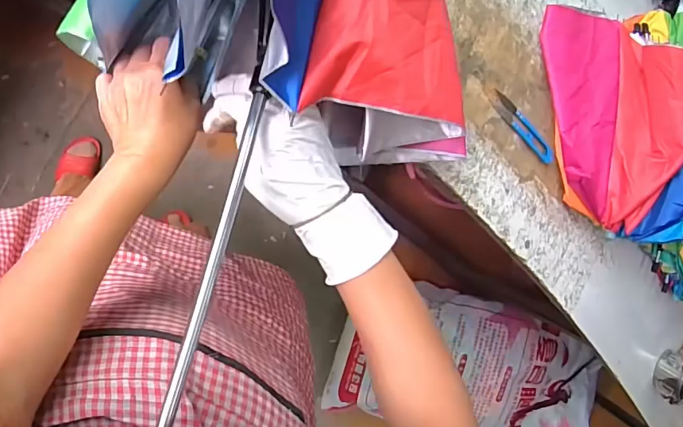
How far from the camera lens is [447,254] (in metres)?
1.366

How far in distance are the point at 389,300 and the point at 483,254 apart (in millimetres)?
1087

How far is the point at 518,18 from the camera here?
22.68 inches

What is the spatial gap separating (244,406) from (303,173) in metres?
0.171

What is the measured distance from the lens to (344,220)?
0.372 meters

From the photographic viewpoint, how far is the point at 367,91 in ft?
1.177

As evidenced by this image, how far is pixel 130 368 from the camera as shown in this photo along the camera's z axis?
29.9 centimetres

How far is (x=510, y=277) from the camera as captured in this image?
131.5cm

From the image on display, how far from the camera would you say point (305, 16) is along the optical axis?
1.095ft

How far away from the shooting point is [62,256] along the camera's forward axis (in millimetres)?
269

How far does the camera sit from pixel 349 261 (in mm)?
362

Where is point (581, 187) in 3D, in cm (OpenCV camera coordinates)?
(33.1, -4.5, 60.4)

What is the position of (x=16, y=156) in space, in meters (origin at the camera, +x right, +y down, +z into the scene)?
(-0.774, -0.166, 0.997)

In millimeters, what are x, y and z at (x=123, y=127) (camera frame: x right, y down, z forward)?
(-163, -70, 346)

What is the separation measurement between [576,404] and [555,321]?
25.5 cm
